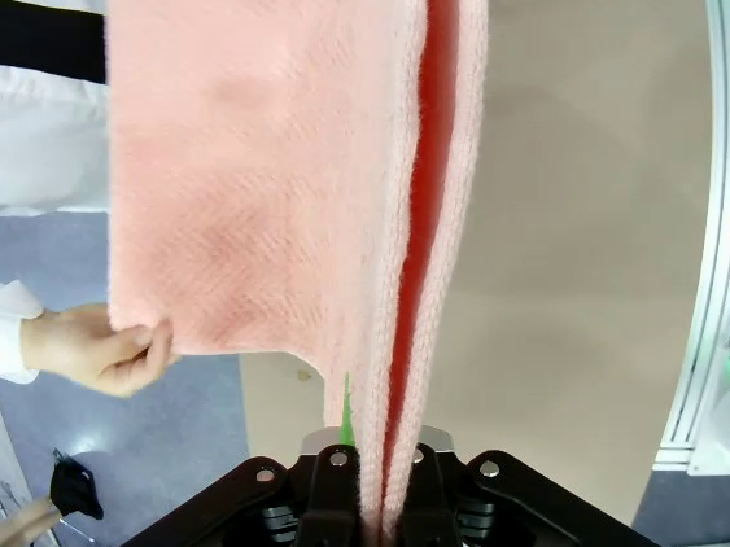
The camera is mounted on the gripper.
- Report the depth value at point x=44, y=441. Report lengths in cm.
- 237.9 cm
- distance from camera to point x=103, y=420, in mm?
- 2115 mm
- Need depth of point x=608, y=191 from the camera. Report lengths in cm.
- 47.3 cm
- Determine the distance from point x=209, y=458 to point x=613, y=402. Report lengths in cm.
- 185.4 cm
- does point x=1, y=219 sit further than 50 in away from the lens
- yes
